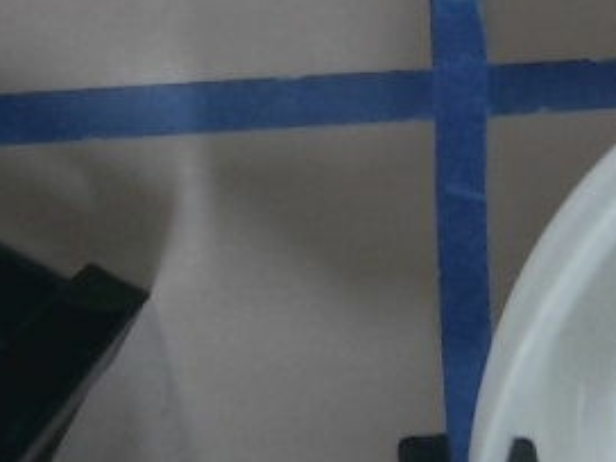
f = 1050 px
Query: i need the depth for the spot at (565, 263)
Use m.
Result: Roughly 0.164 meters from the viewpoint.
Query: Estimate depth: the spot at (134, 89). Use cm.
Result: Maybe 20.3 centimeters.
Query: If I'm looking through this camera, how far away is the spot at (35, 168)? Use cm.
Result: That's 20.9 centimeters.
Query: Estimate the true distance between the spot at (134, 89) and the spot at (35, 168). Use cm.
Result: Somewhere around 2.5 centimeters.
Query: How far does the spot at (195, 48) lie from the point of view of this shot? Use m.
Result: The camera is 0.201 meters from the spot at (195, 48).
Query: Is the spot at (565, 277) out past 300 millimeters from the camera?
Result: no
